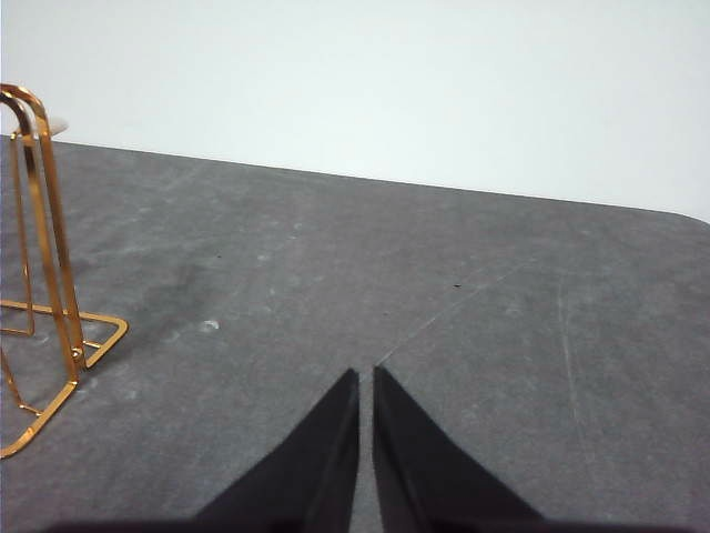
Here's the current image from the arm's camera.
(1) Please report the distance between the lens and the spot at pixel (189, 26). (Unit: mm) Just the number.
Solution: 667
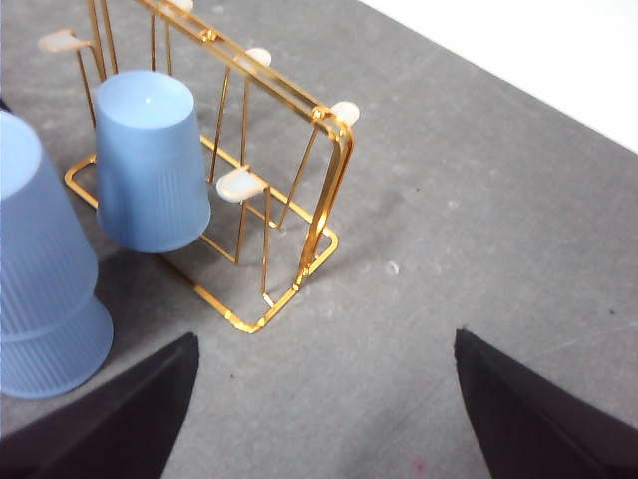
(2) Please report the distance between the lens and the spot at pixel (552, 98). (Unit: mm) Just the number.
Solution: 641
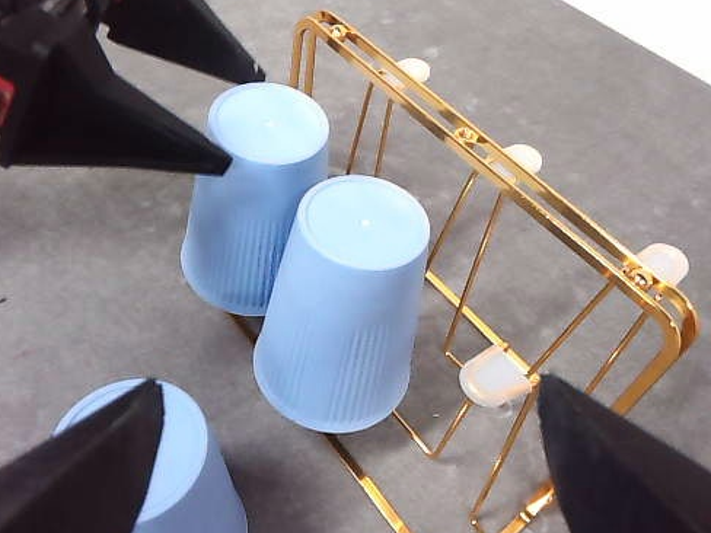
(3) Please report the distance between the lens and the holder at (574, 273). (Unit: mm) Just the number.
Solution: 469
